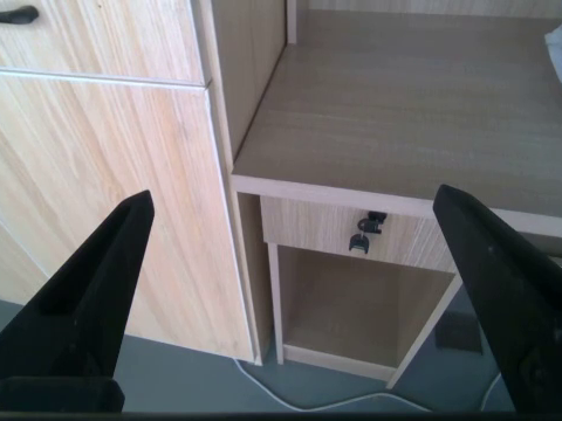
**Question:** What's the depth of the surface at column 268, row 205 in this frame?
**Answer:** Approx. 47.4 cm

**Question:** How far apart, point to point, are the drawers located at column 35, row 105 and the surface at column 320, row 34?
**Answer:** Approx. 44.6 cm

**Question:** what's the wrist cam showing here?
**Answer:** Two black gripper fingers frame a light wood cabinet on the left and a desk-like surface with a keyed drawer and open compartment below, with a white cable on the grey floor.

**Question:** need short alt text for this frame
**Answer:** Gripper facing wooden office furniture

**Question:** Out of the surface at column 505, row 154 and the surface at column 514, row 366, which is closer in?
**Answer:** The surface at column 514, row 366

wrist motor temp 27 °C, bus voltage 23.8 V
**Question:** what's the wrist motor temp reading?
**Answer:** The wrist motor temp is 27 °C.

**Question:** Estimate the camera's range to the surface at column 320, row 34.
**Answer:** Approx. 64.4 cm

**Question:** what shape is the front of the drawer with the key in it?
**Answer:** Wide, flat rectangle

